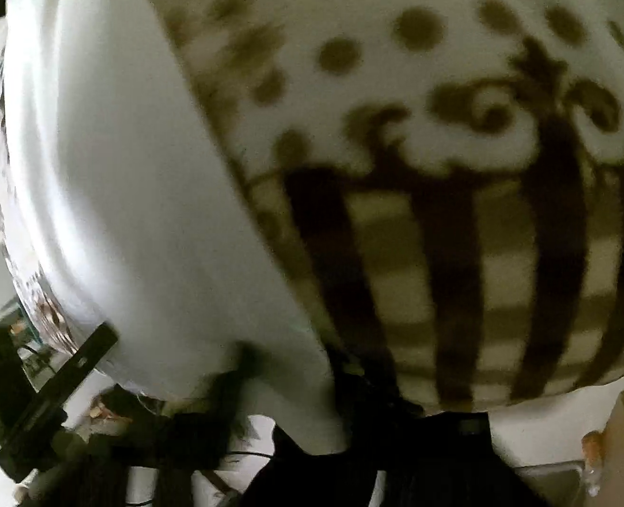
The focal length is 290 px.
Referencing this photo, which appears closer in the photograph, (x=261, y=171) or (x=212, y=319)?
(x=261, y=171)

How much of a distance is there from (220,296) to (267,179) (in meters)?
0.046

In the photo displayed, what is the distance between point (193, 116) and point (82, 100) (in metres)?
0.065

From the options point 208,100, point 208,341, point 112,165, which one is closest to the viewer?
point 208,100

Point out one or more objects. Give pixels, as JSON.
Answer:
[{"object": "striped blanket", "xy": [478, 262]}]

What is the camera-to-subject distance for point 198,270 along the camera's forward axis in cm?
9.1

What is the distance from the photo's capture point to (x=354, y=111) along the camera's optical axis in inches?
2.10

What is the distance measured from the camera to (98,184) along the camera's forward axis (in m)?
0.093

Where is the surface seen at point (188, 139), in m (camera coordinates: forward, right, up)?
(0.070, -0.032, 0.031)

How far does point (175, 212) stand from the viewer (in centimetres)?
8.3

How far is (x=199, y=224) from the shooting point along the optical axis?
81mm

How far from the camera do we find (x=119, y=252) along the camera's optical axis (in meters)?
0.107

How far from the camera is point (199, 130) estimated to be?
67 millimetres

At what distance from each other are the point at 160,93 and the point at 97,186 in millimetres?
56

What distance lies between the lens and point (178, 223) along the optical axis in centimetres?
8.4

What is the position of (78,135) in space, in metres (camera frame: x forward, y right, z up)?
(0.086, -0.095, 0.053)

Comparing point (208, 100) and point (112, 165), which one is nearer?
point (208, 100)
